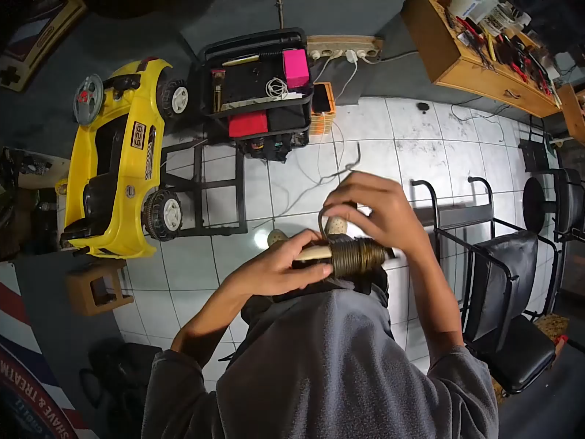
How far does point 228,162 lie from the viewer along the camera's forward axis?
1281mm

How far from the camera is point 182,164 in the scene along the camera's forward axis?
1302mm

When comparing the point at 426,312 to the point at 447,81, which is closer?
the point at 426,312

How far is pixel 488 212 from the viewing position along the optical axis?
99.8 cm

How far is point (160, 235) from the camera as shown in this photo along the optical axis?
57.5 centimetres

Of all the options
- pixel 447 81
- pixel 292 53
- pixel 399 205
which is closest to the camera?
pixel 399 205

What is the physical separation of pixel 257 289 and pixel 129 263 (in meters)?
1.65

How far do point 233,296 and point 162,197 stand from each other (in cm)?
46.5

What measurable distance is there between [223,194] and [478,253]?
4.477 ft

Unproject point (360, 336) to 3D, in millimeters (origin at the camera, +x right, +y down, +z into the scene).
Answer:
(90, 157, 262)

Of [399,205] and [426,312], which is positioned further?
[426,312]

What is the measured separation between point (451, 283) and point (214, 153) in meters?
1.80

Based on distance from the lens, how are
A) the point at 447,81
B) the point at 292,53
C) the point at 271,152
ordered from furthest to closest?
the point at 271,152 → the point at 292,53 → the point at 447,81

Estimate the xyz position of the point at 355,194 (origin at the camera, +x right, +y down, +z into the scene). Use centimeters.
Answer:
(6.5, -2.6, 22.3)

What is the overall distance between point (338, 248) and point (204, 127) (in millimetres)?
1366

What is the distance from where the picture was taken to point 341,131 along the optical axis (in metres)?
1.24

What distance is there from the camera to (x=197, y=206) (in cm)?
129.8

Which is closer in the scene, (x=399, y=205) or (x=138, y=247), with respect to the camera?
(x=399, y=205)

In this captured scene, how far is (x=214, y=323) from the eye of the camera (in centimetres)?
28.0

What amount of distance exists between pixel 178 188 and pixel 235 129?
2.211ft

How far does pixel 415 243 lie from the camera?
231 mm

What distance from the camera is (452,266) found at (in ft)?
4.02

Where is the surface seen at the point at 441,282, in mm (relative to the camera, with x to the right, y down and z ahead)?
(206, 87, 253)
